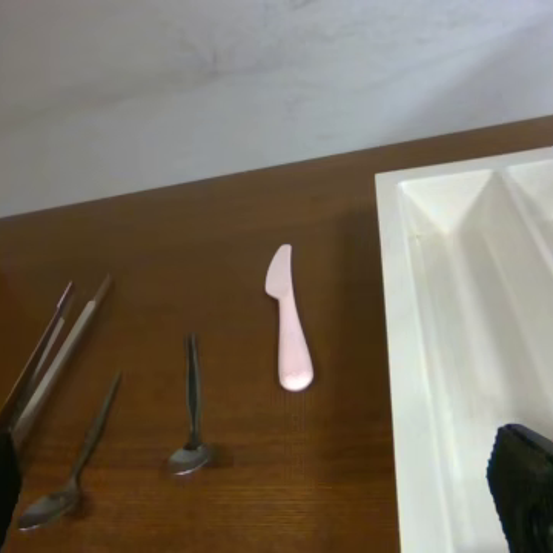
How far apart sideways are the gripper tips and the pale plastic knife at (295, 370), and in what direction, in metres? right: 0.024 metres
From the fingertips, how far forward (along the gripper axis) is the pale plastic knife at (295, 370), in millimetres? 189 millimetres
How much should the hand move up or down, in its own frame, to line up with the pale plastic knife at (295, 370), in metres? down: 0.121 metres
